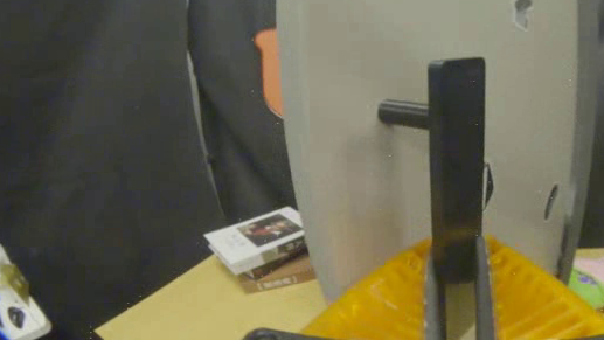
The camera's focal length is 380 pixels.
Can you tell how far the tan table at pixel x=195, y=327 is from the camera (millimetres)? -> 758
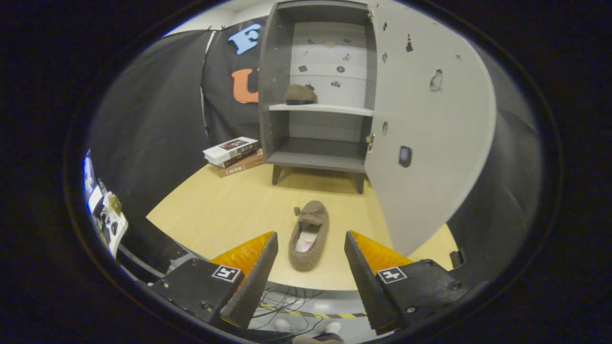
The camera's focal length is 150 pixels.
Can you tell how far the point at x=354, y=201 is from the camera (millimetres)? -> 552
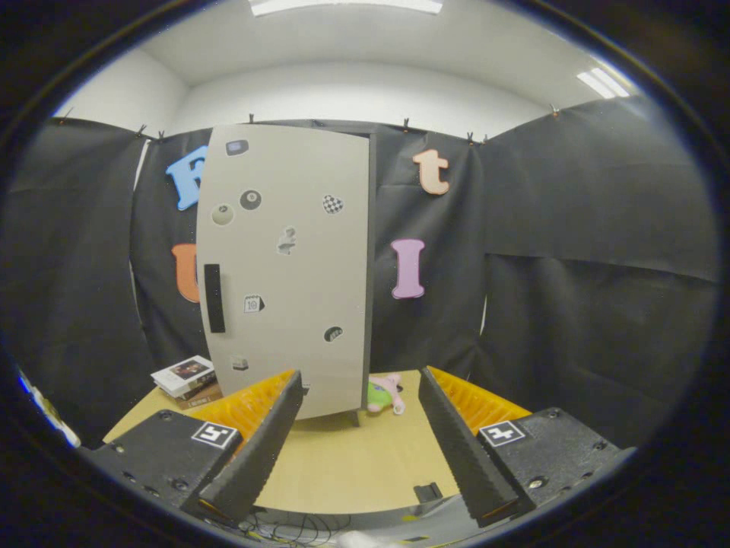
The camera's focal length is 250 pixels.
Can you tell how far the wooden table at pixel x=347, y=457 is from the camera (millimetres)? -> 507
